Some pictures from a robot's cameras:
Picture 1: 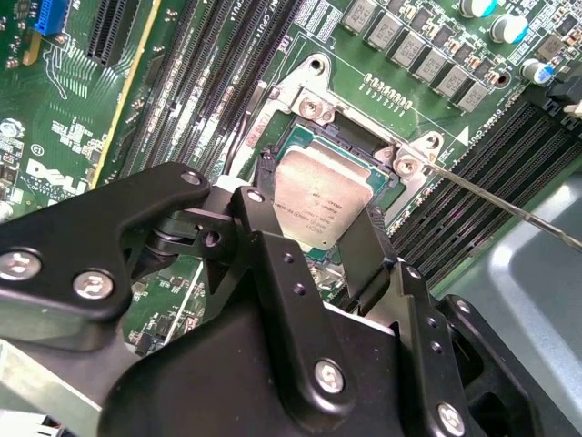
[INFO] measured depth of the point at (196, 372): 6.0 centimeters.
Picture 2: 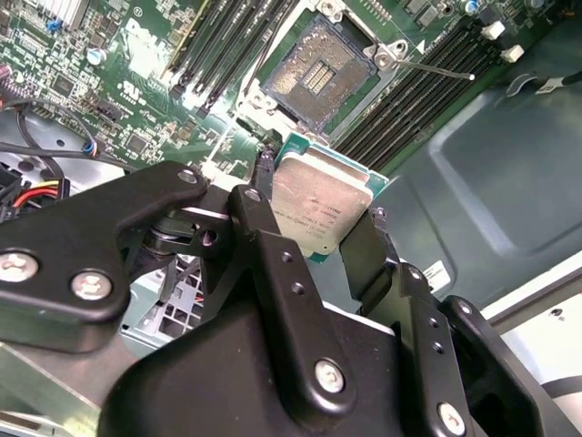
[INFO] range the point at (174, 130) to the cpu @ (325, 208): 15.9 centimeters.
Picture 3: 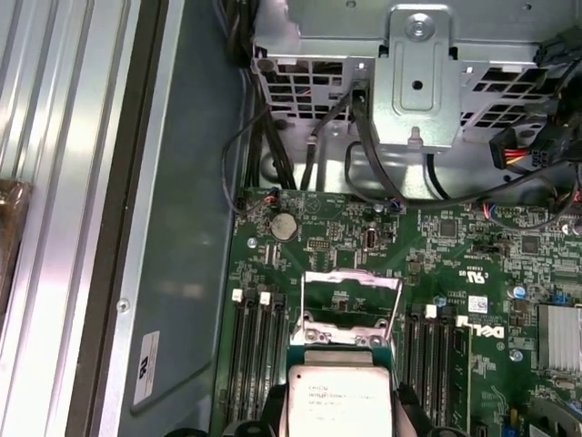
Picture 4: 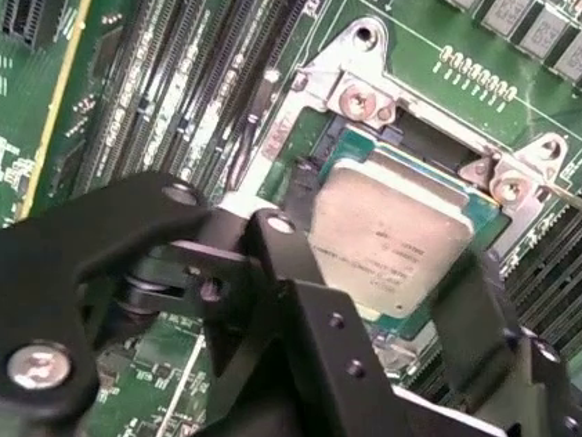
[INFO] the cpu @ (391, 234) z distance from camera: 14.5 centimeters.
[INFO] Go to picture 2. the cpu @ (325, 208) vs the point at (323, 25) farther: The point at (323, 25).
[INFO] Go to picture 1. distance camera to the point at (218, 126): 14.2 centimeters.
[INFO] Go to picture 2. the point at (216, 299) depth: 10.1 centimeters.
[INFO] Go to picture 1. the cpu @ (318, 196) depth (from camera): 15.1 centimeters.
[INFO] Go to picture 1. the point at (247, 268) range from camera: 9.2 centimeters.
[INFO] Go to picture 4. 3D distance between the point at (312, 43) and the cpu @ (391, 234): 5.2 centimeters.
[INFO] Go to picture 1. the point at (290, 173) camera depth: 14.6 centimeters.
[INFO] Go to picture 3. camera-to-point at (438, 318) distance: 26.0 centimeters.
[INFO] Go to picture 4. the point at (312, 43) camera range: 13.0 centimeters.
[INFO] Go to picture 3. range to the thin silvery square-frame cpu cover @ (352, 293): 26.6 centimeters.
